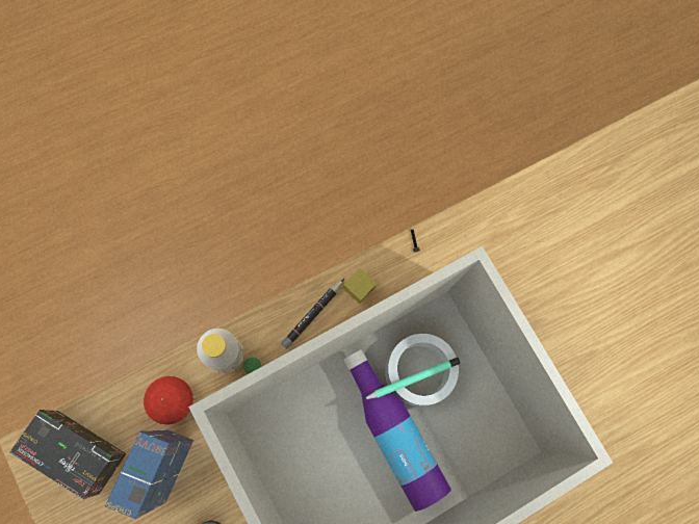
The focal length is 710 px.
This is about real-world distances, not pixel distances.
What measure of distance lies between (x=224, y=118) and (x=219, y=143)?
79 millimetres

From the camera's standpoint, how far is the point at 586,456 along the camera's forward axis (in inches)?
33.86

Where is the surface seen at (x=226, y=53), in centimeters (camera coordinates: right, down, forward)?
(-35.6, -60.4, 205.8)

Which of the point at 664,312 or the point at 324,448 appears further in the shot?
the point at 664,312

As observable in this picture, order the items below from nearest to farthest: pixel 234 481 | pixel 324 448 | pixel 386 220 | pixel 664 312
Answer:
pixel 234 481, pixel 324 448, pixel 664 312, pixel 386 220

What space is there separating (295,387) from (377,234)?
0.97 meters

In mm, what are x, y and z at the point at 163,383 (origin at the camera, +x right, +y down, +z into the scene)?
(-255, 167, 980)

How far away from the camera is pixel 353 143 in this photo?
2.01 m

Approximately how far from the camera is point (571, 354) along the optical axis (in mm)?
1071

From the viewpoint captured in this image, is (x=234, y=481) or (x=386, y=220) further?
(x=386, y=220)

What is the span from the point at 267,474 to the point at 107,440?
0.23 meters

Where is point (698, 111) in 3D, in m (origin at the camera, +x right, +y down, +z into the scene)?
(0.592, -0.255, 1.174)

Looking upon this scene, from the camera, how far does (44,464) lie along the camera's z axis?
0.93 m

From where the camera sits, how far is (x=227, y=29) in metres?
2.08

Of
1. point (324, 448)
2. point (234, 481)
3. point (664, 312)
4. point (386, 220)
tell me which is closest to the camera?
point (234, 481)

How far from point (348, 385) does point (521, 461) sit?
0.28 m

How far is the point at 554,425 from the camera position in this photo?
91.4 centimetres

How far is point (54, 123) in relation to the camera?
6.513 feet

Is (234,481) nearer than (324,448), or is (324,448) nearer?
(234,481)

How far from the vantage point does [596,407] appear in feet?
3.46

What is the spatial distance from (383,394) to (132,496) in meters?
0.35

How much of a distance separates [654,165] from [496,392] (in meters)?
0.47

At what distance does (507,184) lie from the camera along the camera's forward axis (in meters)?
1.13
